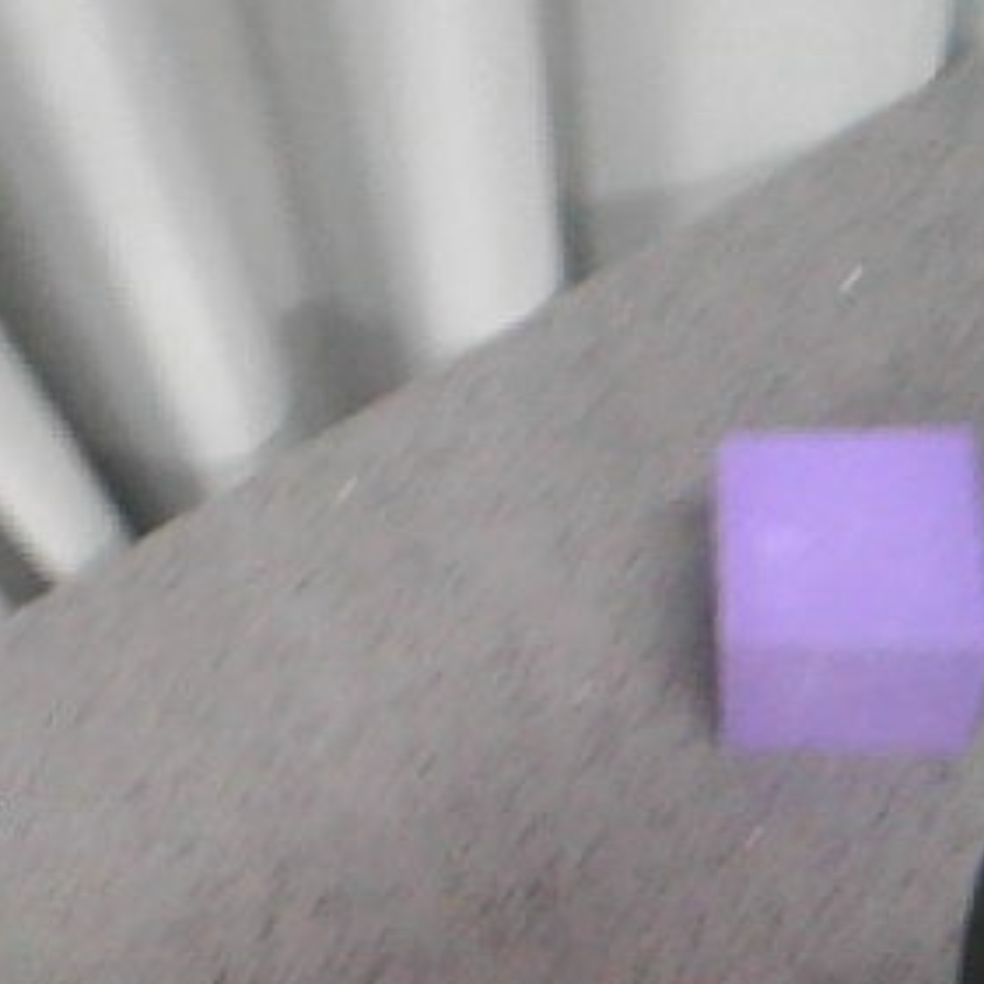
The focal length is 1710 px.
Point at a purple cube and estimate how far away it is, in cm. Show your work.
Position in the image: (856, 534)
Endpoints: (859, 432), (859, 751)
Size in pixels = 751 − 432 = 319 px
Physical size ≈ 7.9 cm
Depth = focal length × physical size / size in pixels = 1710 × 7.9 / 319 = 42.3 cm
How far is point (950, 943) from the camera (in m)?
0.41
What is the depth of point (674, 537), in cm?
47.8
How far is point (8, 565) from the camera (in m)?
0.51
